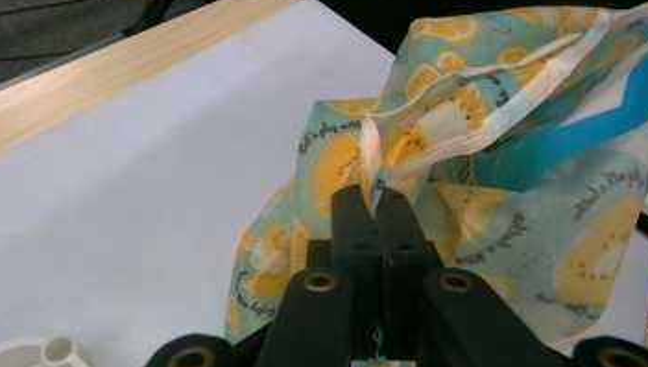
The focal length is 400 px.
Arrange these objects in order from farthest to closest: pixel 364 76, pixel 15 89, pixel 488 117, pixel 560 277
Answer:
pixel 364 76 → pixel 15 89 → pixel 560 277 → pixel 488 117

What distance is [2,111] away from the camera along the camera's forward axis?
0.328 metres

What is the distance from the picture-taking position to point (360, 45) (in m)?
0.482

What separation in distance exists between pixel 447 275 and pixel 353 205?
0.119 feet

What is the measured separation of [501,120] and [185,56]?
0.369 m

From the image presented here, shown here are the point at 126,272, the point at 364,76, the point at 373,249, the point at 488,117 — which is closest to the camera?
the point at 373,249

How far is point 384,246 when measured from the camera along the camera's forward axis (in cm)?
8.1

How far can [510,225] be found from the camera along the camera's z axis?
0.434 ft

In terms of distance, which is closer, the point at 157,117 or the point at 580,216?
the point at 580,216

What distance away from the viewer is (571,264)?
134 millimetres

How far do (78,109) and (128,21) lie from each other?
1.104 m

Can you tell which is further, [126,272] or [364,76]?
[364,76]

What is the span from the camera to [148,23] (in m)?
1.223

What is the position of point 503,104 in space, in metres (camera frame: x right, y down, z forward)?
(0.052, -0.023, 0.117)

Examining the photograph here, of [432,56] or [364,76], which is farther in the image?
[364,76]

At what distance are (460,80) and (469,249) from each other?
59 mm

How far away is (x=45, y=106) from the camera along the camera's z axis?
1.118 ft

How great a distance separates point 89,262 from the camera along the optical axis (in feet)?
0.885

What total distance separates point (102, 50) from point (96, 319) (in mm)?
267

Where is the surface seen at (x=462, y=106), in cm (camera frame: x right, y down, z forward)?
(4.0, -2.3, 11.7)

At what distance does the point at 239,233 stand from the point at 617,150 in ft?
0.831

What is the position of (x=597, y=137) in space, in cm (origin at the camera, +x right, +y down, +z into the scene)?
(6.7, -1.1, 9.7)

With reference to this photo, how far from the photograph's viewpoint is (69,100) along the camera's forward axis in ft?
1.147
